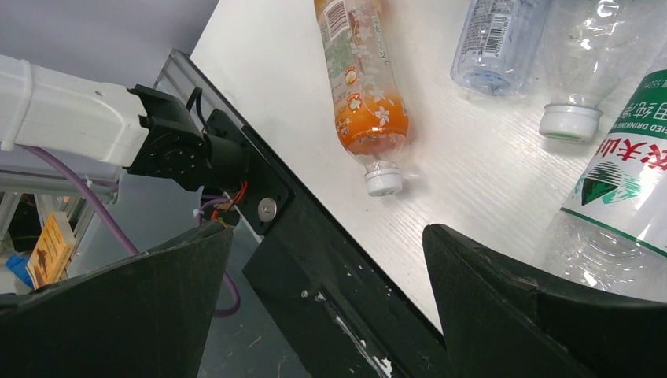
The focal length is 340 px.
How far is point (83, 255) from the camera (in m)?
0.70
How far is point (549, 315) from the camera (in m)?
0.06
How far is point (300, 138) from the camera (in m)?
0.40
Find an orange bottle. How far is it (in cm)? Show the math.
Pixel: (369, 106)
Endpoints: (332, 100), (397, 89)
Size in pixels = sqrt((397 - 332)^2 + (100 - 89)^2) = 66 px
Actual size: about 5.7 cm
Depth = focal length * actual size / size in pixels = 340 * 5.7 / 66 = 29.4 cm
